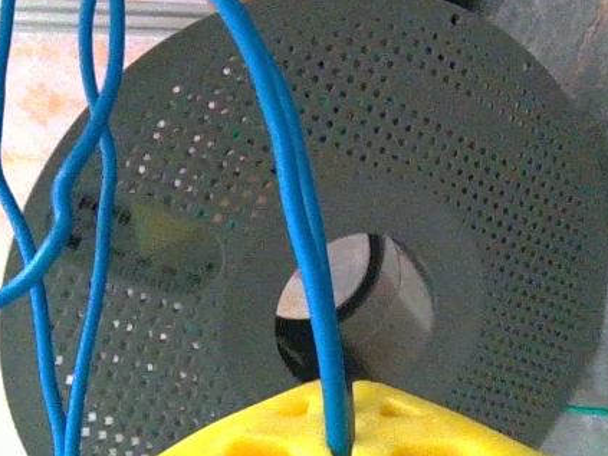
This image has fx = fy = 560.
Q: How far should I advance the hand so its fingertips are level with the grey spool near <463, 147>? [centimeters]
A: around 9.6 cm
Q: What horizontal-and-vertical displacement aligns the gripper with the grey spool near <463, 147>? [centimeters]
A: right 3.4 cm, then up 1.1 cm
